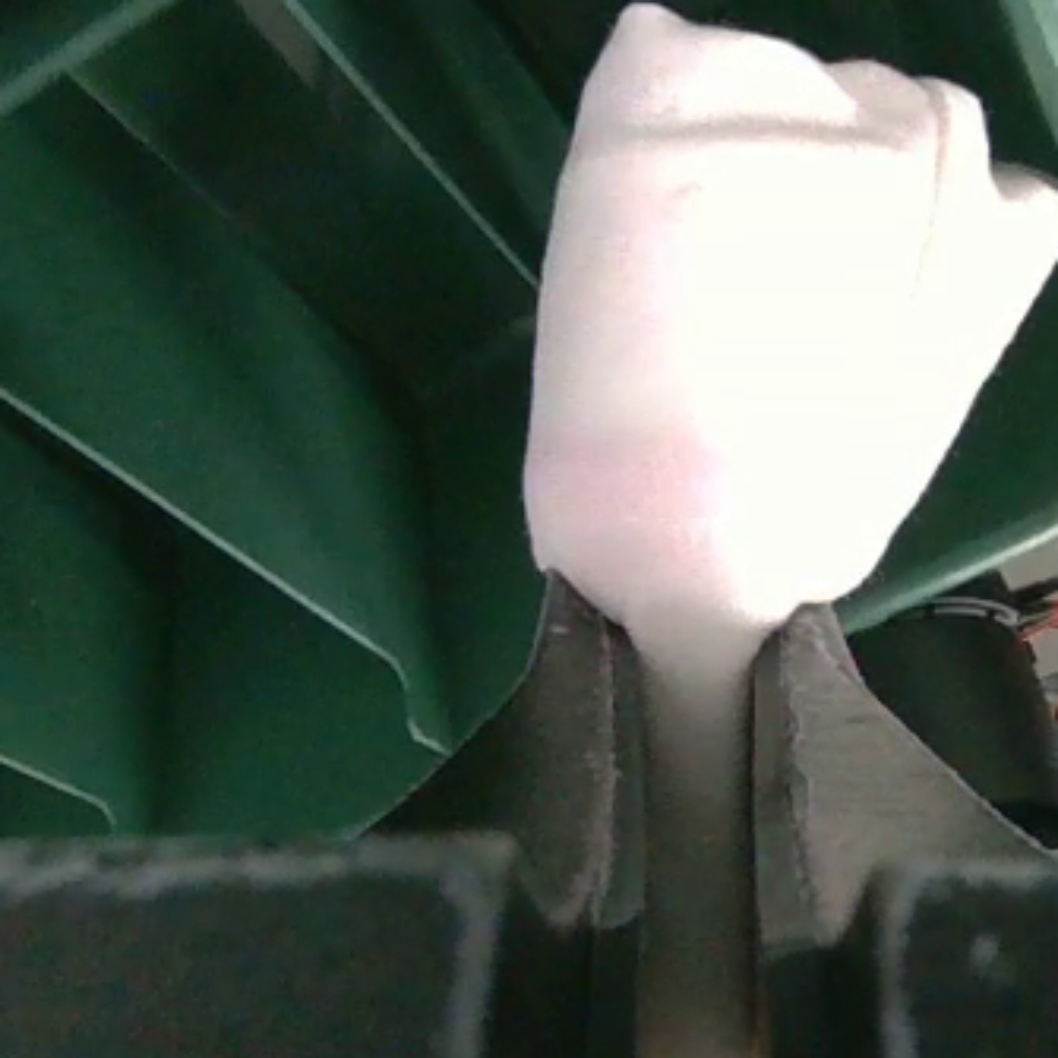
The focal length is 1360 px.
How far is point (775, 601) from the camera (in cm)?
11.7
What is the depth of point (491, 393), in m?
0.252
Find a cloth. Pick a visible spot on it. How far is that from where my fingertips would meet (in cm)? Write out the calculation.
Where the fingertips would meet: pixel (715, 597), depth: about 14.9 cm
Cloth: pixel (800, 260), depth: about 12.0 cm
Ahead = object depth - fingertip depth = 12.0 - 14.9 = -2.9 cm
Right of the fingertips: about 0.8 cm
Down from the fingertips: about -3.3 cm
Distance = sqrt(ahead^2 + right^2 + down^2) = sqrt((-2.9)^2 + 0.8^2 + (-3.3)^2) = 4.5 cm
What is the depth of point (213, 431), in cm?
19.2
